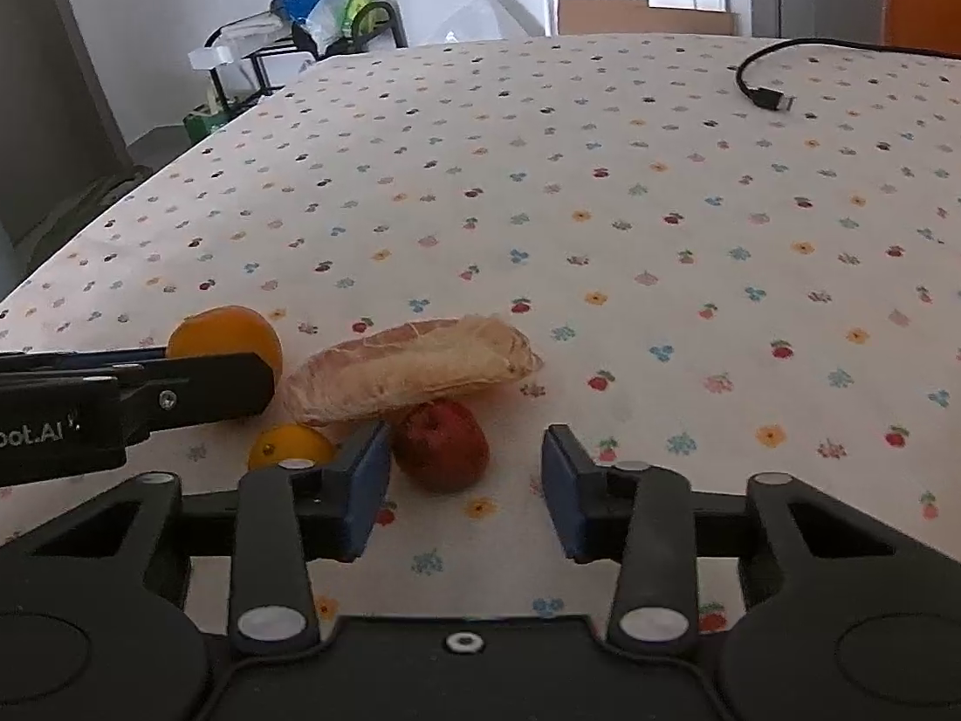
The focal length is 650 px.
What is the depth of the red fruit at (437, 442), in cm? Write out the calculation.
Actual span ≈ 2.6 cm
Endpoints: (418, 405), (462, 492)
Apparent span = √((462 - 418)² + (492 - 405)²) = 97 px
Distance from the camera = focal length × actual span / apparent span = 650 × 2.6 / 97 = 17.4 cm
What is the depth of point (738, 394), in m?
0.17
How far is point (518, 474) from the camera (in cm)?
16.7
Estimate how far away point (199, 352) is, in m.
0.19
